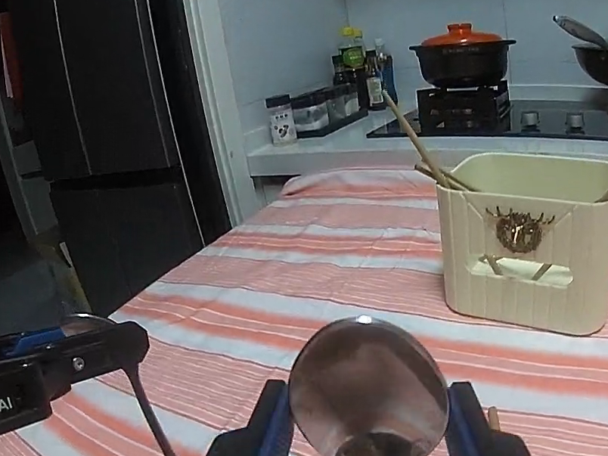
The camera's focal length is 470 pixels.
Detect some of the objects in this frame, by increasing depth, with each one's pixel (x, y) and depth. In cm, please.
black pot with orange lid: [463, 57]; 91.0 cm
spice jar: [283, 130]; 97.9 cm
spice jar: [310, 110]; 100.6 cm

